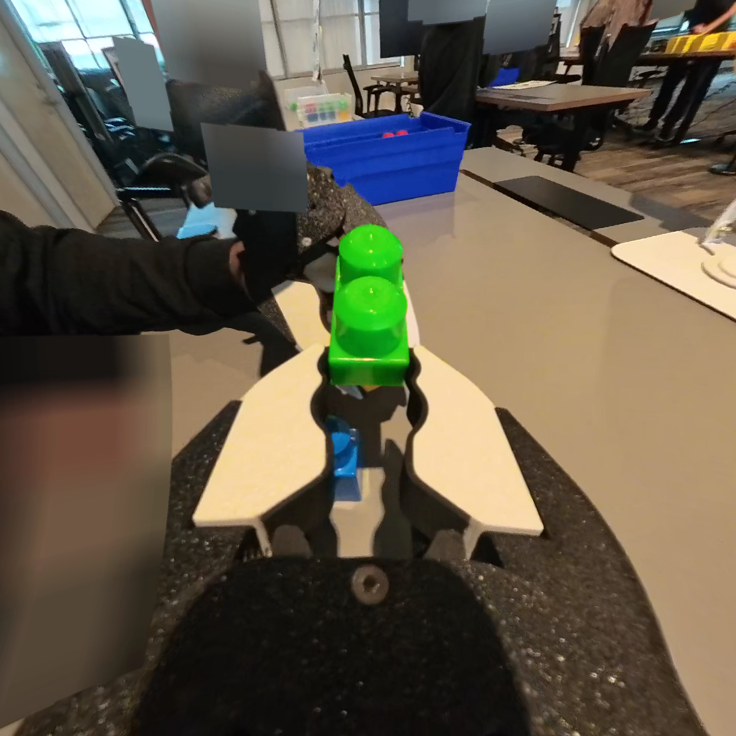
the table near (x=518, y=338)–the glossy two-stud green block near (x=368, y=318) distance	0.236 meters
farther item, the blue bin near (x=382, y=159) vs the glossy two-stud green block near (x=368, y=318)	the blue bin
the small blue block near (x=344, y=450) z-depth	0.167 meters
